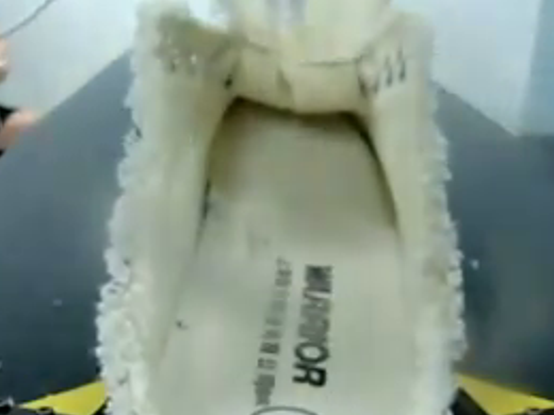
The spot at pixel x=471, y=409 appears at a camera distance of 84 mm.
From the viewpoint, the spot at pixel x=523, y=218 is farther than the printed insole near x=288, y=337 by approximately 107 mm.
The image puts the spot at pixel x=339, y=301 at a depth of 123 mm.
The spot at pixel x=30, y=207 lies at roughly 223 mm from the camera.
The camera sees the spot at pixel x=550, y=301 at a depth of 161 mm.
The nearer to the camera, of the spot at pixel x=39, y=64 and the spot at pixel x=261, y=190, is the spot at pixel x=261, y=190.
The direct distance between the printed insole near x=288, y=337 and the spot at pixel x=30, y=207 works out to 180 mm.
